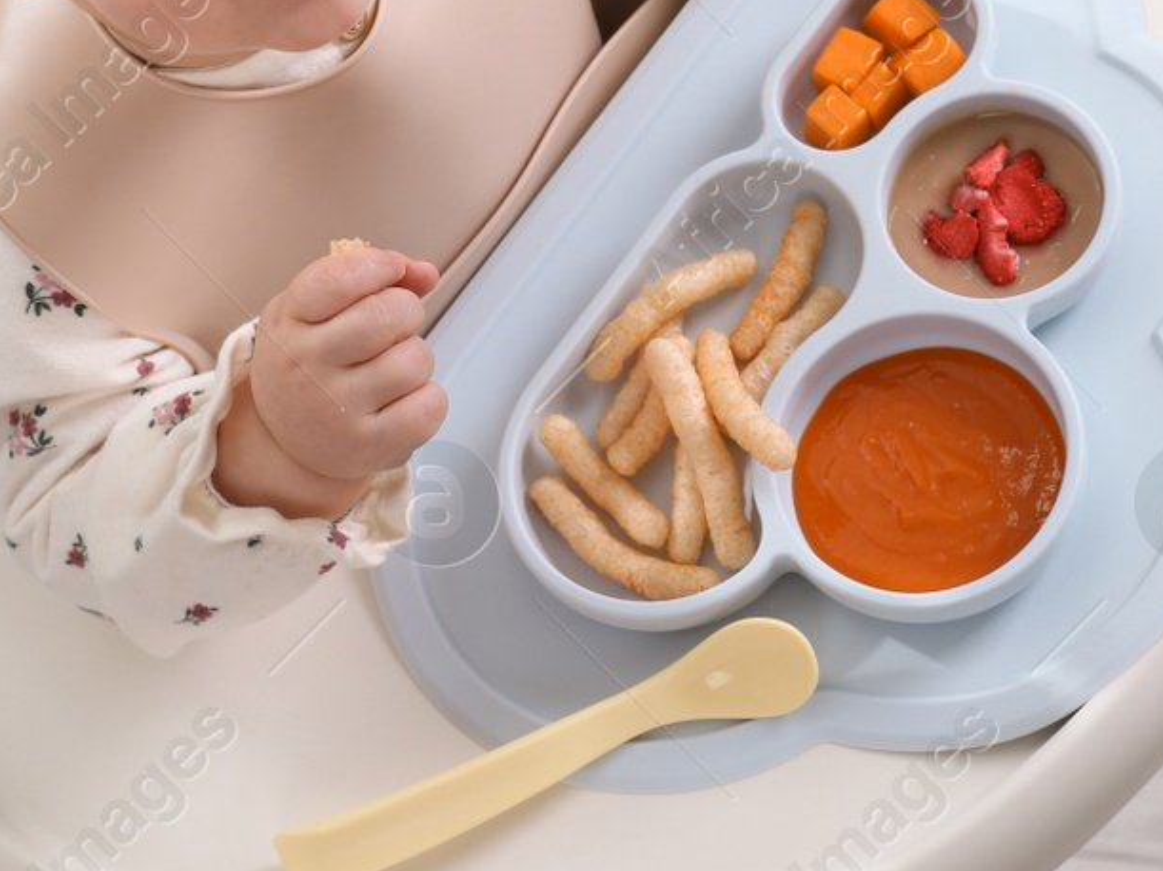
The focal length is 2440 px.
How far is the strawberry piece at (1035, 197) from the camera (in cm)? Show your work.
Endpoints: (1005, 166), (1049, 238)
True size ≈ 2.9 cm
Size in the image = √((1049 - 1005)² + (238 - 166)²) = 84 px
Distance = focal length × true size / size in the image = 2440 × 2.9 / 84 = 84.2 cm
